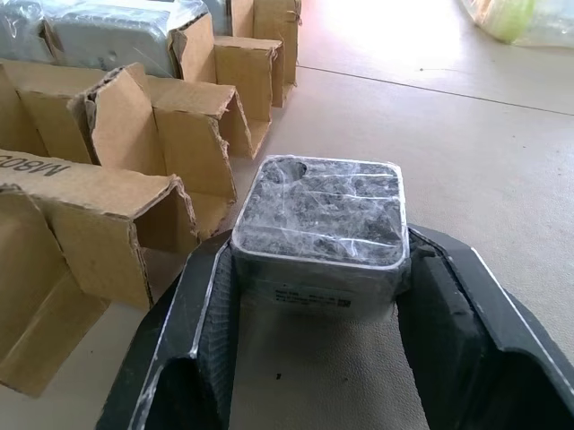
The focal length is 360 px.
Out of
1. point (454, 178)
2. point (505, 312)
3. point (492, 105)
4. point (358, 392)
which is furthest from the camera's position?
point (492, 105)

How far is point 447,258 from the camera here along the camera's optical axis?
0.236 feet

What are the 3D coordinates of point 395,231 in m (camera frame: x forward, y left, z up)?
(0.082, -0.026, -0.004)

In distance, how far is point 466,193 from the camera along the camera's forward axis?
132 mm

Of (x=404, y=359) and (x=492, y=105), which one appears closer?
(x=404, y=359)

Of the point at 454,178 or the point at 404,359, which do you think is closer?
the point at 404,359

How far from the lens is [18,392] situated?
0.256ft

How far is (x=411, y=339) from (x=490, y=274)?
0.94 inches

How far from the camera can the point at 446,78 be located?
7.84 inches

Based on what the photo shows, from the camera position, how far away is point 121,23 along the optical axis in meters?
0.113

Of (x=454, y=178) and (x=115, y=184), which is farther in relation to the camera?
(x=454, y=178)

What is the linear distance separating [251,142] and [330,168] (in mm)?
43

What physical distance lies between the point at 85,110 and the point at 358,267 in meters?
0.073

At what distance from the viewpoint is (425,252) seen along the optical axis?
77 millimetres

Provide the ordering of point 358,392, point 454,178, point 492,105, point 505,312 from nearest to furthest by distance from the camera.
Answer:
point 505,312 < point 358,392 < point 454,178 < point 492,105

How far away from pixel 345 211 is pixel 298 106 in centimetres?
10.1

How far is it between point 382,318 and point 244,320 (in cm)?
3.5

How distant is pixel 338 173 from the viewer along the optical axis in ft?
0.334

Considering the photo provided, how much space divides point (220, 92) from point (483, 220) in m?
0.098

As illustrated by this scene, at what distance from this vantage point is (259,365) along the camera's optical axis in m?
0.085

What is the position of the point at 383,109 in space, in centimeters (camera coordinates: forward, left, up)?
(17.4, -4.9, 5.0)

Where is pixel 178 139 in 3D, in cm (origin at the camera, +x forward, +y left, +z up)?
(10.6, 3.1, 2.2)

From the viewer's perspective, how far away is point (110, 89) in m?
0.088
